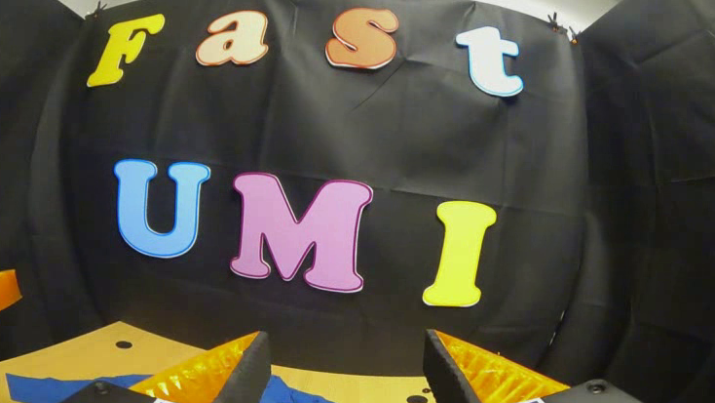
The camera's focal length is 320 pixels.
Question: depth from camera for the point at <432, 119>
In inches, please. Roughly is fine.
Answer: Maybe 30 inches.

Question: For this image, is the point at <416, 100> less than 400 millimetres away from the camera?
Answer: nope

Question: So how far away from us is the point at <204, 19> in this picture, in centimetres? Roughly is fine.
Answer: The camera is 75 centimetres from the point at <204, 19>.

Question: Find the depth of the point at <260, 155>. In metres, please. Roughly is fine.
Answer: Around 0.75 metres.

